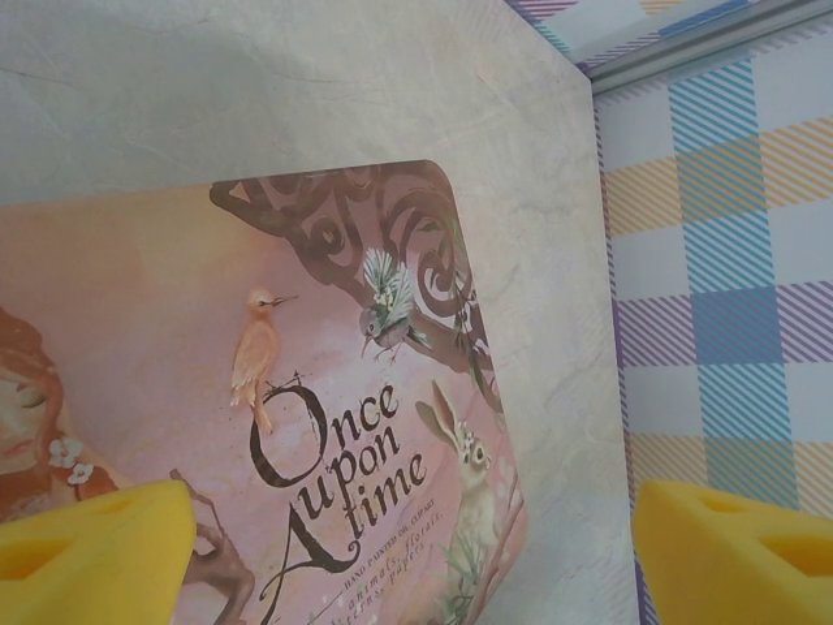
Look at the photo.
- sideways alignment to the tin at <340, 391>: 22 millimeters to the left
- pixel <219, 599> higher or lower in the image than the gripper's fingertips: lower
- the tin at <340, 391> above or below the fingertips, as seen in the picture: above
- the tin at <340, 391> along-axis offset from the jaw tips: 62 millimeters
